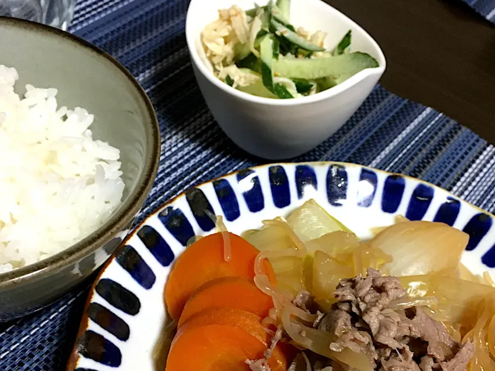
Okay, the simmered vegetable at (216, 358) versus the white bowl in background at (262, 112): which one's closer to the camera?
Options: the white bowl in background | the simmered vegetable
the simmered vegetable
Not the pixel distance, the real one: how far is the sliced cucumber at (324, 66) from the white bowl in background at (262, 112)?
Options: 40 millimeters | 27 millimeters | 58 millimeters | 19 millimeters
40 millimeters
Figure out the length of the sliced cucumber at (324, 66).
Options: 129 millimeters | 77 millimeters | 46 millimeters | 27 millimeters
46 millimeters
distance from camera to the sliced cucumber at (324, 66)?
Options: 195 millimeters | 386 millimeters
386 millimeters
